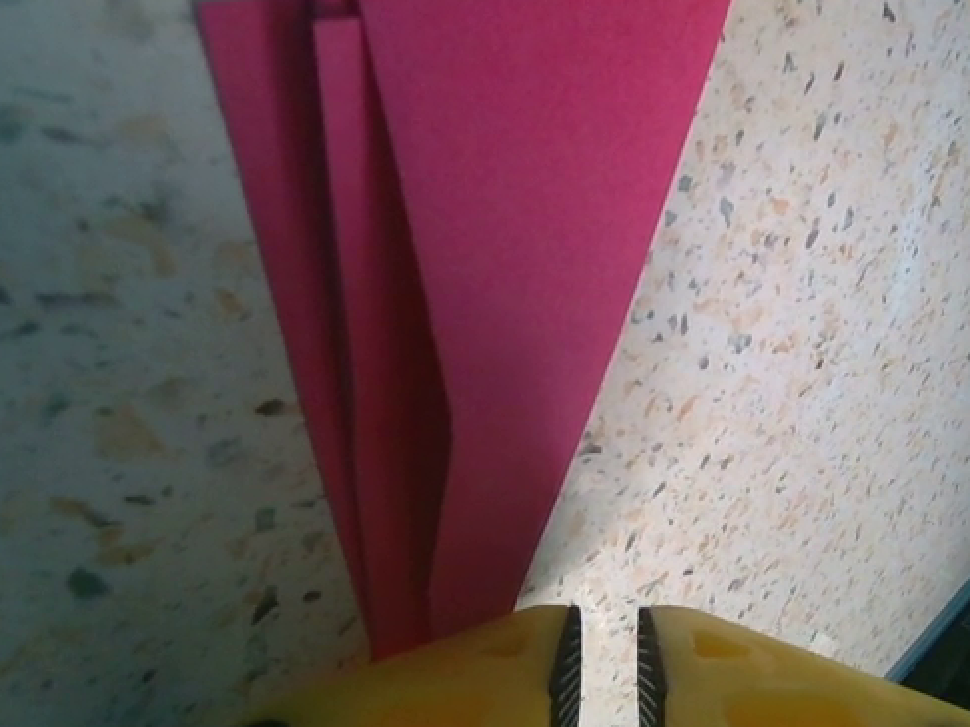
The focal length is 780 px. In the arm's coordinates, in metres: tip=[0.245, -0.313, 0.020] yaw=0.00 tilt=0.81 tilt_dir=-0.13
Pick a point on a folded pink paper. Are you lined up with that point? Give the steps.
Folded pink paper: at (517, 178)
Where the gripper would land if lowered vertically: (548, 594)
Offset right in the image ≈ -0.003 m
Offset up in the image ≈ 0.056 m
Image right, in the arm's axes = (cos(yaw), sin(yaw)) = (cos(0.00), sin(0.00)) = (1.000, 0.000)
Image up, in the arm's axes = (-sin(yaw), cos(yaw)) = (0.000, 1.000)
Move = offset right × image right + offset up × image up = -0.003 × (1.000, 0.000) + 0.056 × (0.000, 1.000) = (-0.003, 0.056) m
Target = tip + move = (0.245, -0.313) + (-0.003, 0.056) = (0.242, -0.257) m
Distance to move = √((-0.003)² + 0.056²) = 0.056 m
Lined up (within 0.02 m)? 0.056 ≥ 0.02, so no
